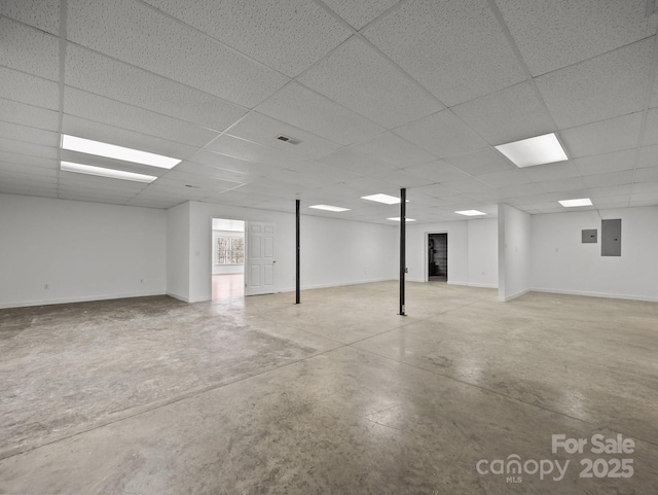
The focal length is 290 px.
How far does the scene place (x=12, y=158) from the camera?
13.3ft

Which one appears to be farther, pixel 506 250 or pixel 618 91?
pixel 506 250

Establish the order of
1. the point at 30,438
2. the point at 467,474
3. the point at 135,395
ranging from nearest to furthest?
the point at 467,474, the point at 30,438, the point at 135,395

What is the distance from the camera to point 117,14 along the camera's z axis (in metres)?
1.58

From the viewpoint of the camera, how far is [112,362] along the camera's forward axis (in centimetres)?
342

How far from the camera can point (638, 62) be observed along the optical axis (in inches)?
75.9

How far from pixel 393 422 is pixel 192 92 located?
120 inches

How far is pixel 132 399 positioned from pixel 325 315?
12.4 feet

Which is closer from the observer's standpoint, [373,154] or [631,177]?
[373,154]

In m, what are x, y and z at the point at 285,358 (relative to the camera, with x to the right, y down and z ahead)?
(-0.53, 1.35, 3.55)

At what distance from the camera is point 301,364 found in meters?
3.36

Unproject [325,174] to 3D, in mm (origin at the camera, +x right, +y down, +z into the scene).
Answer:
(-59, -1204, 4809)

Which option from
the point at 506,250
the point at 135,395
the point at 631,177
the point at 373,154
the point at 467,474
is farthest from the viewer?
the point at 506,250

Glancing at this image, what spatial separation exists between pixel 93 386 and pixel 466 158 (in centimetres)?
502

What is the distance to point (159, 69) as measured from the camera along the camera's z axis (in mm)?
2059

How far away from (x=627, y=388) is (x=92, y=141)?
6.30 m

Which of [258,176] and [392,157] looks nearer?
[392,157]

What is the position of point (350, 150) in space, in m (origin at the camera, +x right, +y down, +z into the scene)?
(0.27, -1.22, 3.69)

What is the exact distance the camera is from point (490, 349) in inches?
156

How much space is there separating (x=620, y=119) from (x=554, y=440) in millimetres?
2912

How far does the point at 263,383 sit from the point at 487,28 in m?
3.27

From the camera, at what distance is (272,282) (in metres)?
9.03

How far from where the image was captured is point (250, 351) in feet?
12.5
